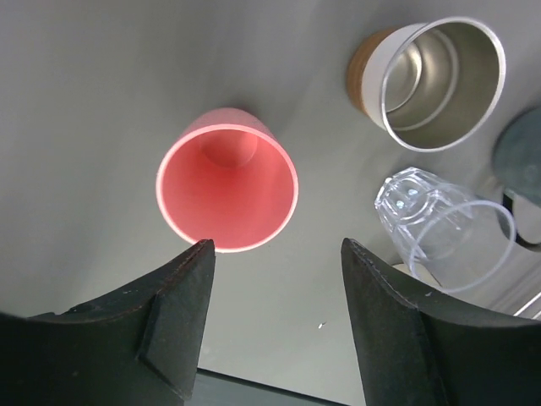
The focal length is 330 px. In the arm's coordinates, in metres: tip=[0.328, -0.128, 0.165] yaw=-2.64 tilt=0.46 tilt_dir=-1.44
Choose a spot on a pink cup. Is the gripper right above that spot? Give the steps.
Pink cup: at (228, 182)
Going straight down, the gripper lands at: (248, 151)
Gap right in the picture ≈ -0.019 m
Gap up in the picture ≈ -0.019 m
Picture right, in the arm's axes = (cos(yaw), sin(yaw)) = (cos(-2.64), sin(-2.64)) = (-0.877, -0.481)
Picture up, in the arm's axes = (-sin(yaw), cos(yaw)) = (0.481, -0.877)
Move = gap right · picture right + gap up · picture up = -0.019 · (-0.877, -0.481) + (-0.019) · (0.481, -0.877) = (0.008, 0.026) m
New position = tip + move = (0.328, -0.128) + (0.008, 0.026) = (0.336, -0.102) m
Length of the move = √(0.008² + 0.026²) = 0.027 m
Lined up (within 0.02 m)? 0.027 ≥ 0.02, so no
